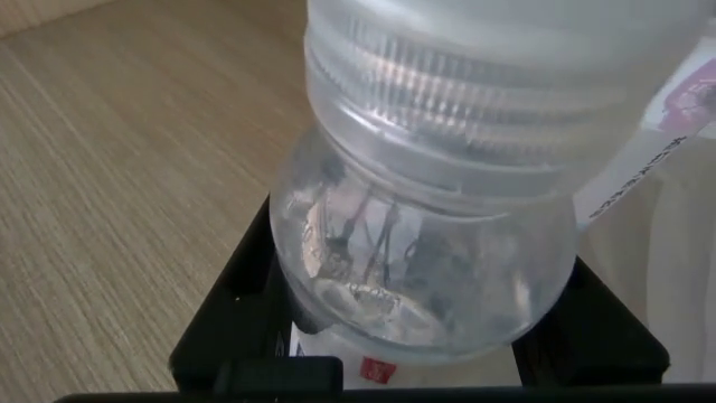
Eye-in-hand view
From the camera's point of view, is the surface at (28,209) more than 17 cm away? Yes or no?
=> yes
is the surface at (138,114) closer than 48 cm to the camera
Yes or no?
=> yes
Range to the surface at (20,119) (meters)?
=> 0.260 m
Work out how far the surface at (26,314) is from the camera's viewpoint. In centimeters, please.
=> 18.9 cm
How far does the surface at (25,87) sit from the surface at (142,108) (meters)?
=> 0.093 m
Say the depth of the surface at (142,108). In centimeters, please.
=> 27.6 cm
